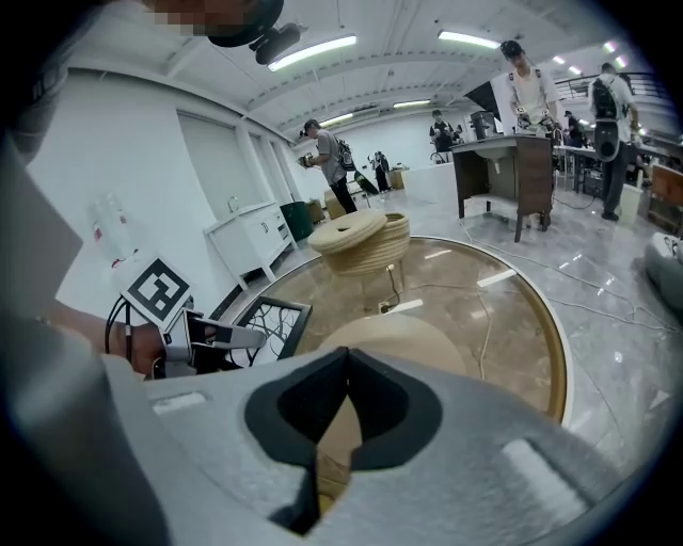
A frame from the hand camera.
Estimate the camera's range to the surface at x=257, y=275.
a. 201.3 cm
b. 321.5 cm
a. 201.3 cm
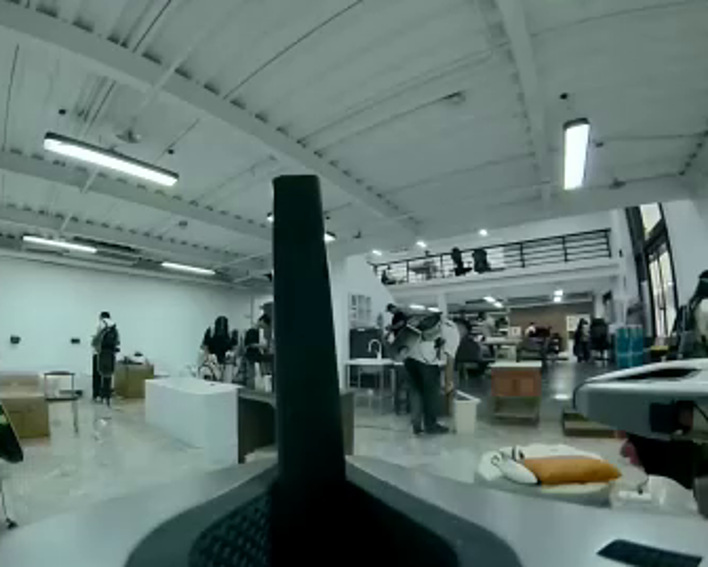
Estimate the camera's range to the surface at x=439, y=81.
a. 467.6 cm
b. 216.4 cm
b. 216.4 cm
